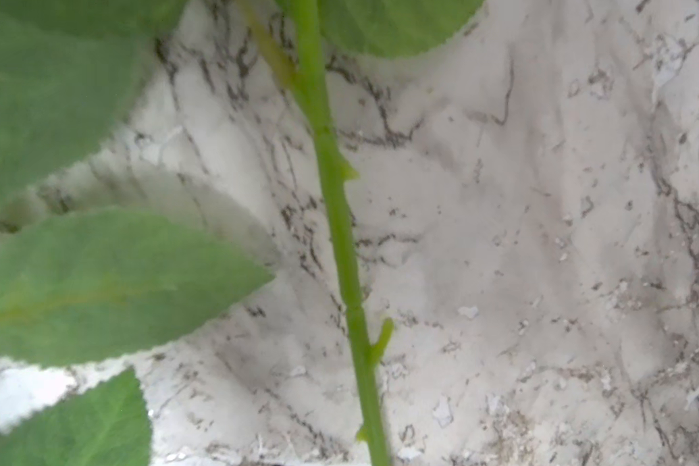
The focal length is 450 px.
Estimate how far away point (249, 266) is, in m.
0.10
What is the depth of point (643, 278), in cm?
14.8
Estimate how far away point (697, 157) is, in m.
0.14
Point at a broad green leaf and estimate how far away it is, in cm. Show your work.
Location: (100, 283)
Endpoints: (94, 211), (118, 355)
Size in pixels = sqrt((118 - 94)**2 + (355 - 211)**2) = 146 px
Actual size ~ 2.9 cm
Distance from the camera = focal length * actual size / size in pixels = 450 * 2.9 / 146 = 8.9 cm
